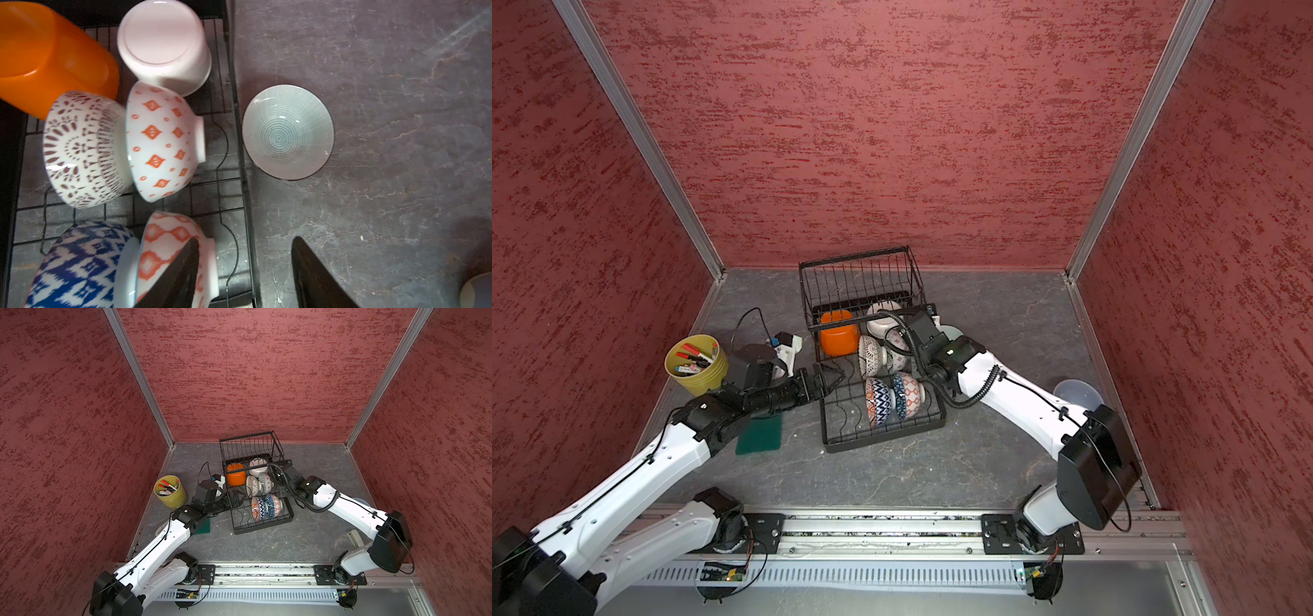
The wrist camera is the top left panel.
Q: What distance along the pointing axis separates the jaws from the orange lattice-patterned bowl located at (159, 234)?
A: 3.8 centimeters
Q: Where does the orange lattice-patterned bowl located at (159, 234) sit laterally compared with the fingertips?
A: 6.8 centimeters to the left
